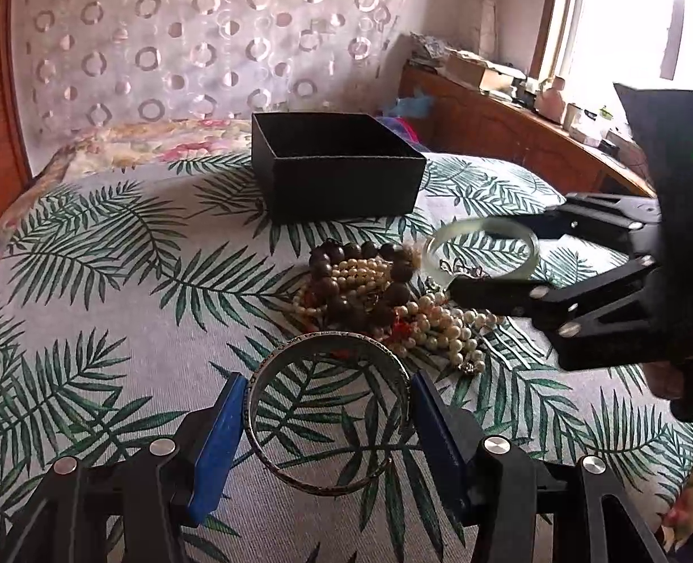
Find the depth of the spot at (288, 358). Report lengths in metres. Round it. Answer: about 0.13 metres
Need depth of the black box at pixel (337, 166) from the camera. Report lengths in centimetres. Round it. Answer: about 24 centimetres
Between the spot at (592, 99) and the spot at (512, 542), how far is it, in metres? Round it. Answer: about 2.18 metres
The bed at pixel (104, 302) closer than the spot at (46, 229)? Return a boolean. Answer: true
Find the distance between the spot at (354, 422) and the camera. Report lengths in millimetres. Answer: about 158 millimetres
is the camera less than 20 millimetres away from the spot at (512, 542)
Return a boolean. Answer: false
